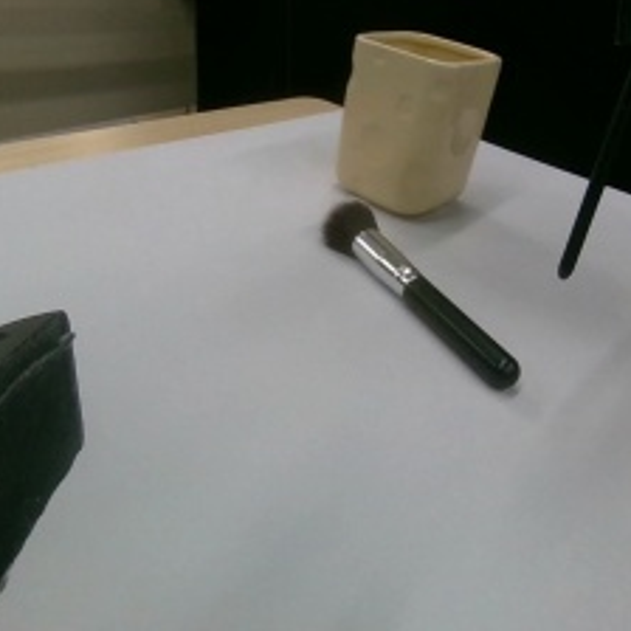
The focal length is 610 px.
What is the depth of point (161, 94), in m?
1.841
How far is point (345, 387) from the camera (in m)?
0.276
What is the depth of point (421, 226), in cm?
42.7
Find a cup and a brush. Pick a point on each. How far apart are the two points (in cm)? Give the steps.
Cup: pixel (423, 77), depth ≈ 37.9 cm
Brush: pixel (353, 238), depth ≈ 36.9 cm
Difference across the image ≈ 11.0 cm
Depth difference = 37.9 - 36.9 = 1.0 cm
Total distance = √(difference across the image² + depth difference²) = √(11.0² + 1.0²) = 11.0 cm
